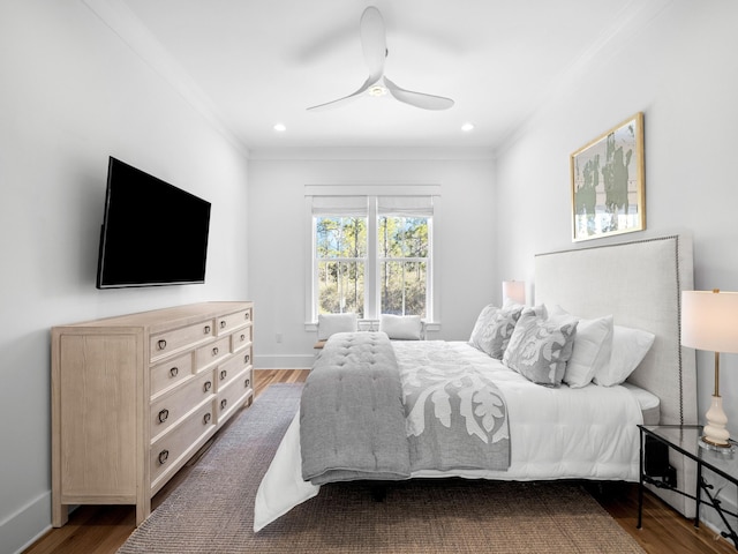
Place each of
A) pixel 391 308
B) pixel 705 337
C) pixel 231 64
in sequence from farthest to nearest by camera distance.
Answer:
pixel 391 308, pixel 231 64, pixel 705 337

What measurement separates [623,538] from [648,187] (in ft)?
6.22

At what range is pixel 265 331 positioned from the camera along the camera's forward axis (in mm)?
4836

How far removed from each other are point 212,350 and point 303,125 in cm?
260

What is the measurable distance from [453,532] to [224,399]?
1.93 m

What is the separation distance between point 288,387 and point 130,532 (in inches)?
90.6

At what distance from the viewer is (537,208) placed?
3.70 m

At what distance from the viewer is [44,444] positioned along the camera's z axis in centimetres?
181

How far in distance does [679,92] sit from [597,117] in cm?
74

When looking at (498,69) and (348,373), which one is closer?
(348,373)

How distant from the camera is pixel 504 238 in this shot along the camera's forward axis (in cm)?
458

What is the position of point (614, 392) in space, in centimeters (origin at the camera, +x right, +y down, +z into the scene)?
(134, 63, 204)

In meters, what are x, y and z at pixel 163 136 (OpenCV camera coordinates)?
(-1.62, -1.10, 2.93)

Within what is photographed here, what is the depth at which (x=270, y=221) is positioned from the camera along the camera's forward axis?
486 cm

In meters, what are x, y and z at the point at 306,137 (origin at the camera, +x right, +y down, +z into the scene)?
(-0.75, -1.65, 4.43)

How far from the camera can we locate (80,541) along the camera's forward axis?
1.73 meters

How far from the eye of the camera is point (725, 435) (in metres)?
1.62

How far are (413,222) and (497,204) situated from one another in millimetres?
1098

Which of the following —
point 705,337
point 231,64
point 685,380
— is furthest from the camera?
point 231,64

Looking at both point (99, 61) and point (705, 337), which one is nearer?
point (705, 337)

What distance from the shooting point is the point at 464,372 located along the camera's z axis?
2377mm

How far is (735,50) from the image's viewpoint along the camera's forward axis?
1706 millimetres
